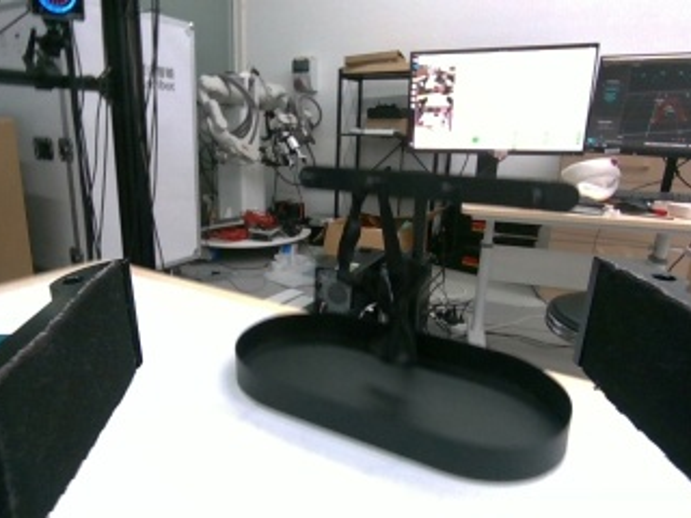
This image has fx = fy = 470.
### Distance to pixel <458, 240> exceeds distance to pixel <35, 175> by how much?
0.79 meters

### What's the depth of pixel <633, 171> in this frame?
1.96 meters

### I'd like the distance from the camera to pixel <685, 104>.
1.56 meters

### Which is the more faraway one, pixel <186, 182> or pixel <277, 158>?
Pixel <277, 158>

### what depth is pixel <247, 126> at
2.99 meters

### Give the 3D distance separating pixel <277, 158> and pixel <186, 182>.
0.75 meters

